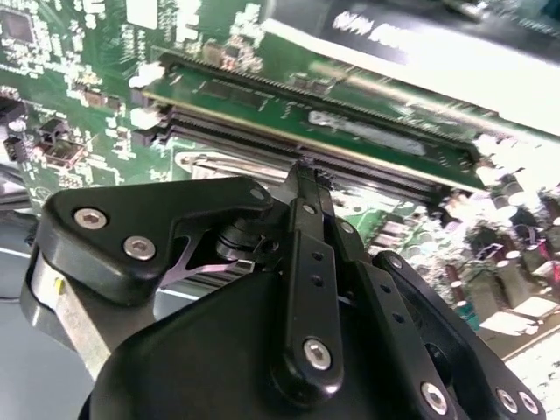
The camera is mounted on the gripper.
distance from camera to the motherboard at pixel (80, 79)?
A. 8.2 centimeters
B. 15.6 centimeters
B
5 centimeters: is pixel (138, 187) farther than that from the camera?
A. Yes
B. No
A
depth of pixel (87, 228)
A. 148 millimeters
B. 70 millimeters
B
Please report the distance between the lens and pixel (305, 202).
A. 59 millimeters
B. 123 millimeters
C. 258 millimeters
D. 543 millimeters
B
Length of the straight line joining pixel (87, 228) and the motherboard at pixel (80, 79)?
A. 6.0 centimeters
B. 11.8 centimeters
B
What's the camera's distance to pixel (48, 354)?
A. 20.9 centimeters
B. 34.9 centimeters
A
